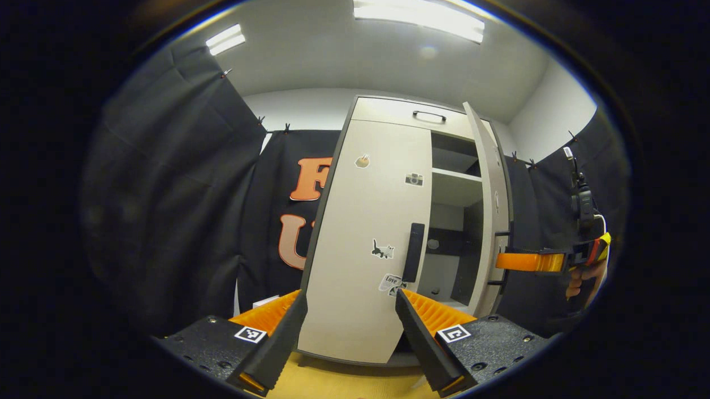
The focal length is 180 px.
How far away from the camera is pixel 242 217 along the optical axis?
902mm

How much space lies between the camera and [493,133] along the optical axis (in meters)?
0.484

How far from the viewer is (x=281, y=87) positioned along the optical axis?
6.479 ft

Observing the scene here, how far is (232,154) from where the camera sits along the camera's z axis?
792 millimetres

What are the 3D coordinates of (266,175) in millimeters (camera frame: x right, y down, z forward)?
(-555, -174, 1032)

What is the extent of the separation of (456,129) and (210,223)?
3.736ft

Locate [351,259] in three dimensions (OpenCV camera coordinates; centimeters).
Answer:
(-0.7, 15.4, 39.0)

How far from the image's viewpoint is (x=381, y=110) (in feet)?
1.799

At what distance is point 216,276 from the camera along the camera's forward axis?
675 millimetres

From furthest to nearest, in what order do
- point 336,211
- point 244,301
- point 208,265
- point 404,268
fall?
1. point 244,301
2. point 208,265
3. point 336,211
4. point 404,268

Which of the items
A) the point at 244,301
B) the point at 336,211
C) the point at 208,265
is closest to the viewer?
the point at 336,211

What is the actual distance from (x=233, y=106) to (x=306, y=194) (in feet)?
2.358

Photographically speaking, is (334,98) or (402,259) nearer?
(402,259)

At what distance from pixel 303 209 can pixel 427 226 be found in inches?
27.87

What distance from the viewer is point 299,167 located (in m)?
1.051

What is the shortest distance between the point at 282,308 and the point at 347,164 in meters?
0.422

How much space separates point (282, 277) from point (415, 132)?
100.5cm

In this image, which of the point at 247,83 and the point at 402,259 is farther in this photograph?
the point at 247,83

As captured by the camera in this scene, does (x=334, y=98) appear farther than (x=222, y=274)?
Yes

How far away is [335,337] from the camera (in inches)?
12.62

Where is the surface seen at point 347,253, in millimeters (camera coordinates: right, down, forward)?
(-17, 140, 394)

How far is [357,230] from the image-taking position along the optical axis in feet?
1.348

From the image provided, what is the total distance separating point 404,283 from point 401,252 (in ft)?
0.279
